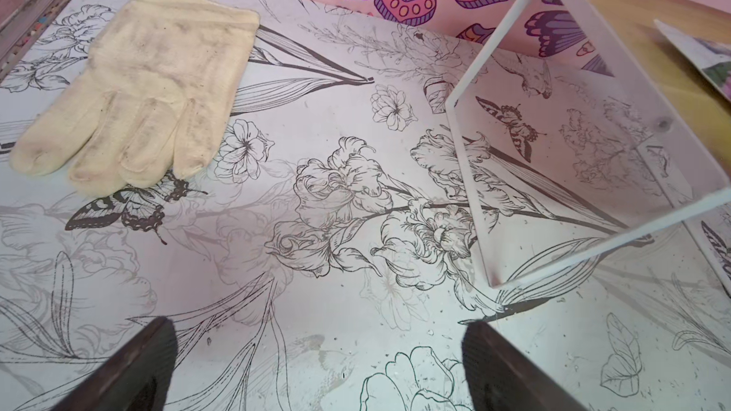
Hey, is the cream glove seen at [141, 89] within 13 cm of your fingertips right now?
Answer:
no
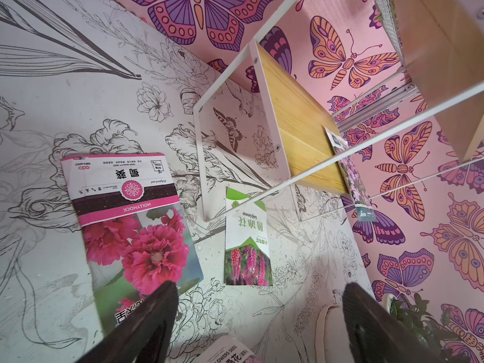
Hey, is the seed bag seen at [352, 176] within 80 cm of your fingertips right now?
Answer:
yes
